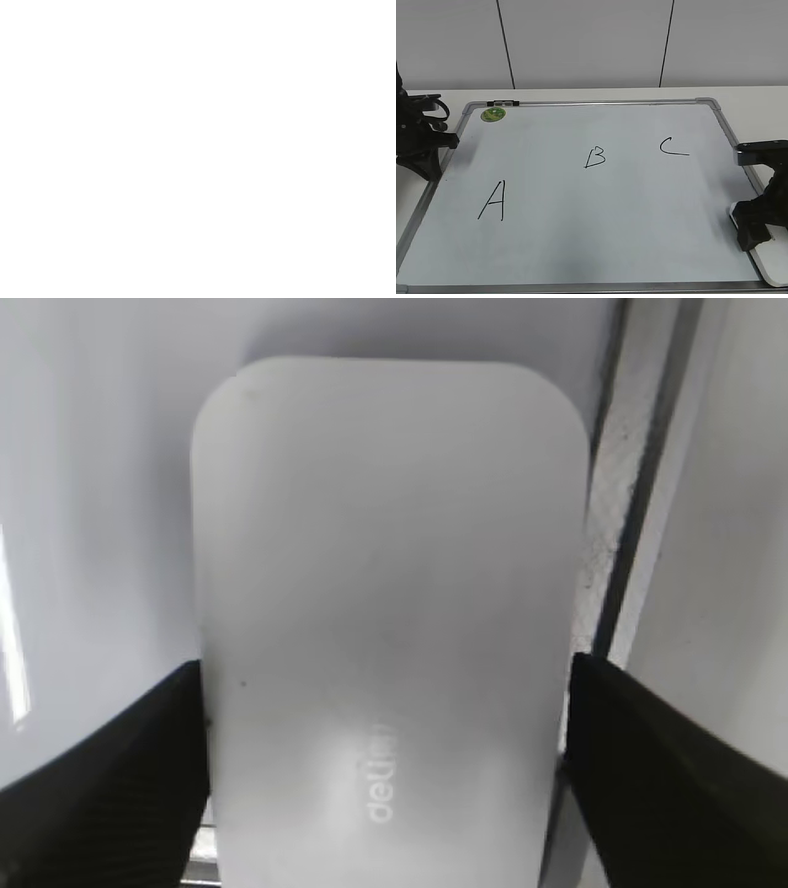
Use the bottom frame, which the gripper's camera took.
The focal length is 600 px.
What left/right and up/down correction puts the eraser at (388, 544) dead ahead of the jaws? In cm, please. Count left and down as positive.
=> 0.0, -3.7
